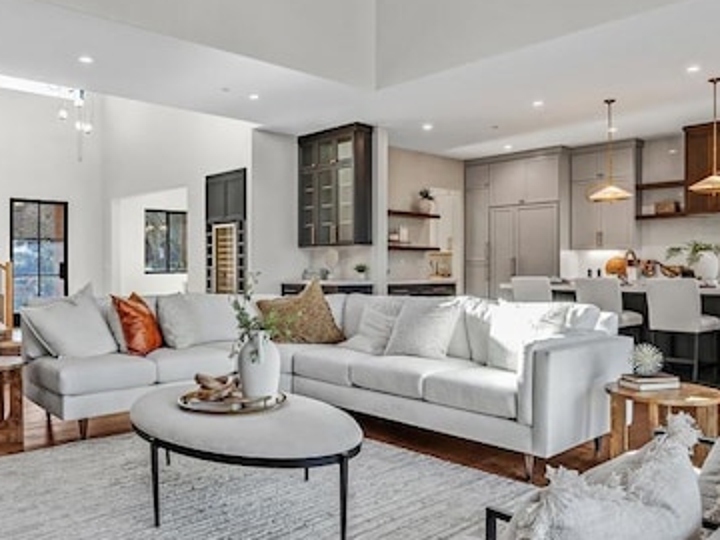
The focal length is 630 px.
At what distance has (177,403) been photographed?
2853mm

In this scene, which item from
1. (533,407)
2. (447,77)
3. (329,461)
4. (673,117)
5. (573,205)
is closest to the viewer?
(329,461)

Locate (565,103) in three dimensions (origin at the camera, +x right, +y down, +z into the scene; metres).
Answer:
(2.12, -1.74, 6.72)

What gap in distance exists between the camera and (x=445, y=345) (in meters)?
4.09

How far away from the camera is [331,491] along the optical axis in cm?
296

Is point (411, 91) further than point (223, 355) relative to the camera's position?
Yes

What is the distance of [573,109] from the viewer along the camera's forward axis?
7.00 metres

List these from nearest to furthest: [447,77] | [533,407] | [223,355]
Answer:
[533,407] < [223,355] < [447,77]

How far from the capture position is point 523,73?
18.3 ft

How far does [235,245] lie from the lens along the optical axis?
851 centimetres

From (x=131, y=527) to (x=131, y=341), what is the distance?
1961mm

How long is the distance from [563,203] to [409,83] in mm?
4236

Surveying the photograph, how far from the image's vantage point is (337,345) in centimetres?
477

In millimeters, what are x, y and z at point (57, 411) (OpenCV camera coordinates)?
(-1815, 843, 3641)

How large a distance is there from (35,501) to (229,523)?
0.96m

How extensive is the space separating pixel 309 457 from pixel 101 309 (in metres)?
2.69

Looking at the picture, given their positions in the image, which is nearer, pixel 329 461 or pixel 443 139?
pixel 329 461

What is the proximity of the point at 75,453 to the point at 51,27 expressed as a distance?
295cm

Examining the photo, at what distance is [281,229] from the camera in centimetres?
795

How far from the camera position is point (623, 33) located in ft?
15.1

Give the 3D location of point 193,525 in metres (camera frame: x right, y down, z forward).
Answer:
(-0.70, 1.06, 2.56)

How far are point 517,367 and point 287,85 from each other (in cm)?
350

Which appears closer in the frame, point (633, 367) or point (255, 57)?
point (633, 367)
